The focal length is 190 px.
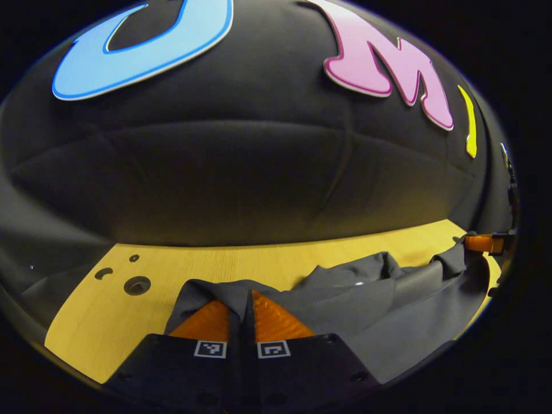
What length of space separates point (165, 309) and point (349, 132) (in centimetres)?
39.1

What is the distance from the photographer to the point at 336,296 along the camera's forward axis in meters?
0.195

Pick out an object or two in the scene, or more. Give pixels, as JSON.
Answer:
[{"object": "dark grey garment", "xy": [368, 298]}]

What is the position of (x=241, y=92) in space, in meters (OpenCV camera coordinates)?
(-0.032, -0.146, 0.167)

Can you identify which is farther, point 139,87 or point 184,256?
point 184,256

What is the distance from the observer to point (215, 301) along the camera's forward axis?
4.47 inches

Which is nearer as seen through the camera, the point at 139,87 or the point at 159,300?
the point at 139,87

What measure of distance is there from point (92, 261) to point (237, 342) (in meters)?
0.429

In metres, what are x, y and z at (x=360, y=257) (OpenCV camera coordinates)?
(0.180, 0.116, 0.343)

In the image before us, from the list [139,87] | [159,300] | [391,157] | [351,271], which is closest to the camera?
[139,87]

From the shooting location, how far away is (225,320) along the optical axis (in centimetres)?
8.8

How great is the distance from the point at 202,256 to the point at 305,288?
0.204m

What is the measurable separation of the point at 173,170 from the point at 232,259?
0.210m

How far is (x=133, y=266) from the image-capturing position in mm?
261

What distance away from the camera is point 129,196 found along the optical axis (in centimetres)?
22.3

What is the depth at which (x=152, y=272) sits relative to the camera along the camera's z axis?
0.261 meters

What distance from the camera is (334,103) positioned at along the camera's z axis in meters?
0.192

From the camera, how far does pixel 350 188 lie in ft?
0.952
